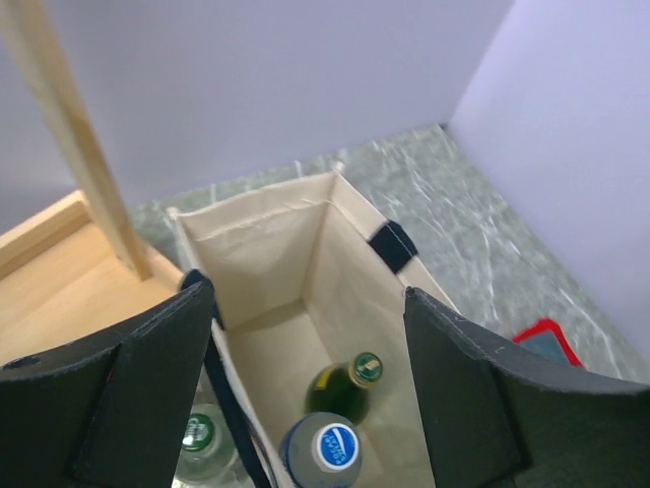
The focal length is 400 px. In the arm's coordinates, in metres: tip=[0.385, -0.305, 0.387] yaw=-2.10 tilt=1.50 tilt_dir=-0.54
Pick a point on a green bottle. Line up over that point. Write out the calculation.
Green bottle: pixel (339, 388)
Spot straight below the gripper: (255, 446)
Gap right in the picture ≈ 0.065 m
Gap up in the picture ≈ 0.032 m
Picture right, in the arm's axes = (cos(yaw), sin(yaw)) = (cos(-2.10), sin(-2.10)) = (-0.505, -0.863)
Picture up, in the arm's axes = (-sin(yaw), cos(yaw)) = (0.863, -0.505)
Move = gap right × picture right + gap up × picture up = 0.065 × (-0.505, -0.863) + 0.032 × (0.863, -0.505) = (-0.005, -0.072) m
Goal = tip + move = (0.385, -0.305) + (-0.005, -0.072) = (0.380, -0.377) m
Distance to move = √((-0.005)² + (-0.072)²) = 0.072 m
Lined up to begin with (within 0.02 m)? 0.072 ≥ 0.02, so no
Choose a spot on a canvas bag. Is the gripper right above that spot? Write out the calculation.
Canvas bag: pixel (310, 269)
Spot straight below the gripper: (255, 446)
Gap right in the picture ≈ 0.038 m
Gap up in the picture ≈ 0.174 m
Picture right, in the arm's axes = (cos(yaw), sin(yaw)) = (cos(-2.10), sin(-2.10)) = (-0.505, -0.863)
Picture up, in the arm's axes = (-sin(yaw), cos(yaw)) = (0.863, -0.505)
Move = gap right × picture right + gap up × picture up = 0.038 × (-0.505, -0.863) + 0.174 × (0.863, -0.505) = (0.131, -0.121) m
Goal = tip + move = (0.385, -0.305) + (0.131, -0.121) = (0.516, -0.426) m
Distance to move = √(0.131² + (-0.121)²) = 0.178 m
Lined up (within 0.02 m)? 0.178 ≥ 0.02, so no
